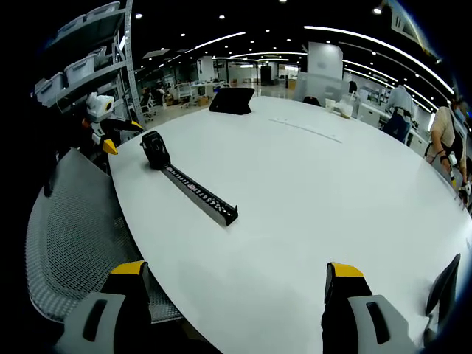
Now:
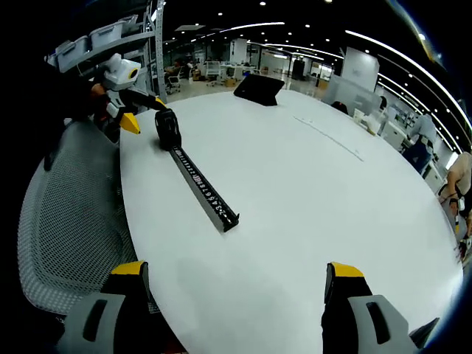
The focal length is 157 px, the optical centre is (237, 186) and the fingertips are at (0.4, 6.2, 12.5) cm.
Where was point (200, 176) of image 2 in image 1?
[194, 184]
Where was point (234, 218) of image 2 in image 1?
[233, 211]
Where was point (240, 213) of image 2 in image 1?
[237, 205]
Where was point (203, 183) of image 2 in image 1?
[198, 189]
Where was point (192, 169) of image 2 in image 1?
[185, 180]
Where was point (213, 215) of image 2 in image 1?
[213, 213]
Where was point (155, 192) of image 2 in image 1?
[155, 205]
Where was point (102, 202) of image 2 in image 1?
[104, 219]
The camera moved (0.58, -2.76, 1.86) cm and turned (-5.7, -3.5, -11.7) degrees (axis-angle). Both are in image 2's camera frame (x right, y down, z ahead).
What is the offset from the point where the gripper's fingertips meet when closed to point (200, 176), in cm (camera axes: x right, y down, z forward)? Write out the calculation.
In image 1: (194, 184)
Lens distortion: small
With the camera's turn undone = (194, 184) rotated by (5.7, 3.5, 11.7) degrees = (207, 161)
Disparity in y = 161 - 176 = -15 px
Pixels from centre = 161 - 186 = -25 px
Depth = (focal length * move down - pixels from centre * move ahead) / disparity = (157 * (-2.76) - (-25) * 1.86) / (-15) = (-433.32 - (-46.5)) / (-15) = -386.82 / (-15) = 25.8 cm
Right of the camera ≈ -6.2 cm
Down from the camera ≈ -1.7 cm
Offset = (right, down, depth) - fingertips = (-6.2, -1.7, 25.8) - (0.4, 6.2, 12.5) = (-6.6, -7.9, 13.3) cm
If I closed now, would that point be between the fingertips? no
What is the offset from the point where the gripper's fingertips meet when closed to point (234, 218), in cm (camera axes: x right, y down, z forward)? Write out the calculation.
In image 1: (233, 211)
Lens distortion: small
With the camera's turn undone = (233, 211) rotated by (5.7, 3.5, 11.7) degrees = (239, 195)
Disparity in y = 195 - 218 = -23 px
Pixels from centre = 195 - 186 = 9 px
Depth = (focal length * move down - pixels from centre * move ahead) / disparity = (157 * (-2.76) - 9 * 1.86) / (-23) = (-433.32 - 16.74) / (-23) = -450.06 / (-23) = 19.6 cm
Right of the camera = (x - centre x) * depth / focal length = (234 - 237) * 19.6 / 157 = -0.4 cm
Down from the camera = (y - centre y) * depth / focal length = (218 - 186) * 19.6 / 157 = 4.0 cm
Offset = (right, down, depth) - fingertips = (-0.4, 4.0, 19.6) - (0.4, 6.2, 12.5) = (-0.8, -2.2, 7.1) cm
If I closed now, would that point be between the fingertips? no
